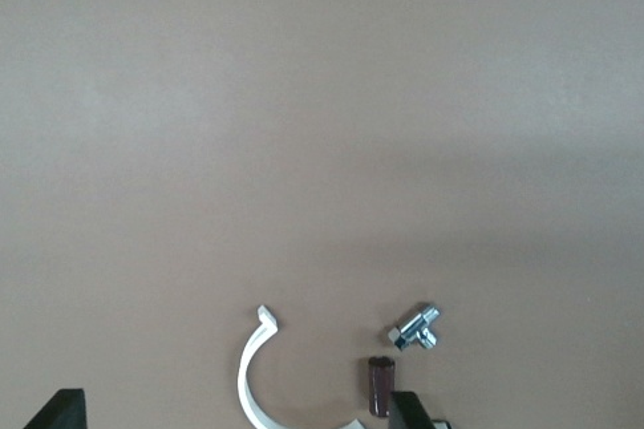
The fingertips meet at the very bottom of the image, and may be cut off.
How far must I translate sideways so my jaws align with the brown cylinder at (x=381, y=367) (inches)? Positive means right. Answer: 5.1
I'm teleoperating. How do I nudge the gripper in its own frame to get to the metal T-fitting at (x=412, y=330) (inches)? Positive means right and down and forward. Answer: (6.4, 3.3, 15.1)
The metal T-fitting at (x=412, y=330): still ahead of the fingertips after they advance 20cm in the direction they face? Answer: Yes
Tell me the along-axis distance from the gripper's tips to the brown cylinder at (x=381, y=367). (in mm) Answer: 382
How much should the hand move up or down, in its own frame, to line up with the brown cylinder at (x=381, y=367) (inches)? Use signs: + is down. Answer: 4.9
